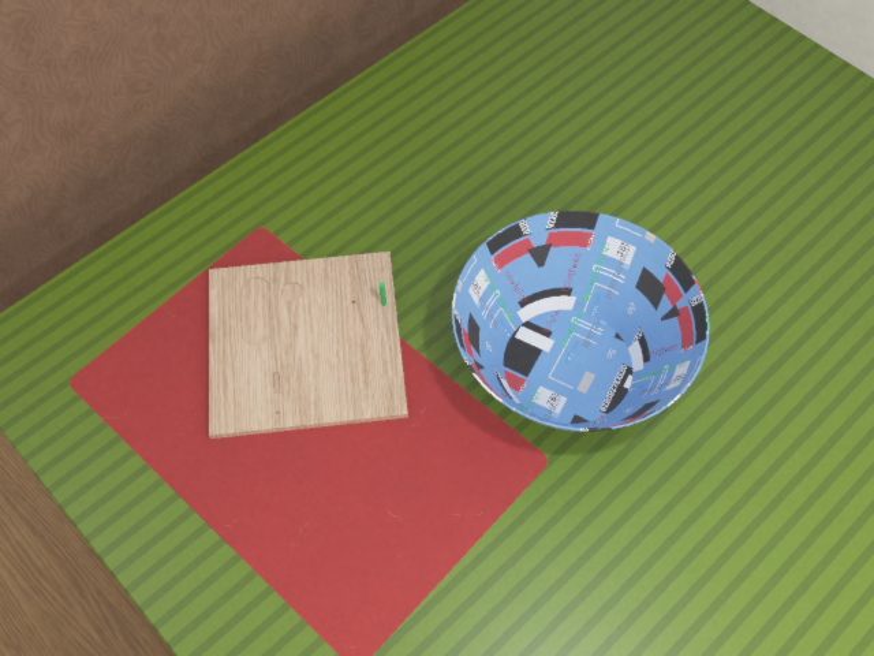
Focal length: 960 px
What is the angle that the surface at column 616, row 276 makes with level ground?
62°
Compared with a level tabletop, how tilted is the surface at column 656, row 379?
62°
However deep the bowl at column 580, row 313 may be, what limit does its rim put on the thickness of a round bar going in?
25.1 centimeters
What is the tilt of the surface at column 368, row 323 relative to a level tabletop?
0°
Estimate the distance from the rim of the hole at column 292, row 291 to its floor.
0.4 centimeters
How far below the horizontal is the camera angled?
60°
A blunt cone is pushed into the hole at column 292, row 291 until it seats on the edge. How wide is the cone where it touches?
2.6 centimeters
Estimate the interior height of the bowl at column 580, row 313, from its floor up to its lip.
10.9 centimeters
